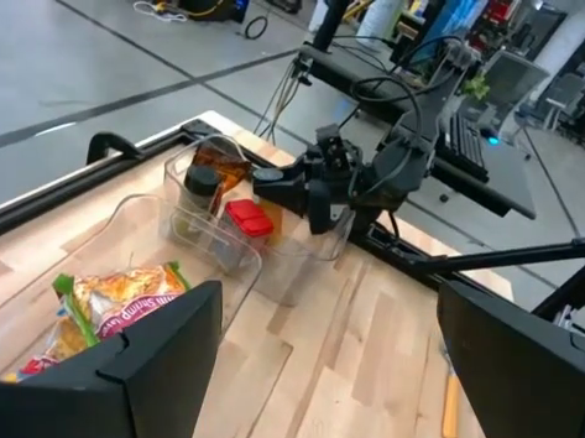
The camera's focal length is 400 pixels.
The forward offset of the black lid seen at (x=200, y=183) from the gripper's fingertips along the approach axis is 40.0 cm.
The side-to-side move that centers the gripper on the black lid seen at (x=200, y=183) is 13.3 cm left.
